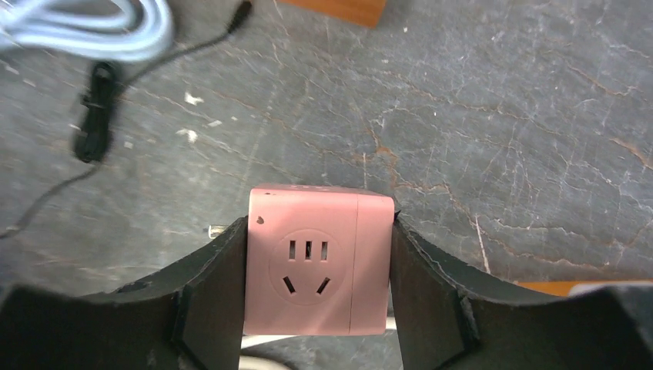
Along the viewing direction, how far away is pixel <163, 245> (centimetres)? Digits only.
21.9
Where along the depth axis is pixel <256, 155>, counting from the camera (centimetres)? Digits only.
22.4
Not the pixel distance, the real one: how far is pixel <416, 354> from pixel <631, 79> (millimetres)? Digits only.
276
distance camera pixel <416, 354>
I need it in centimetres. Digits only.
9.6
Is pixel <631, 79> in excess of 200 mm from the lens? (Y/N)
Y
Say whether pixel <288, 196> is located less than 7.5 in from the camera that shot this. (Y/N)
Y
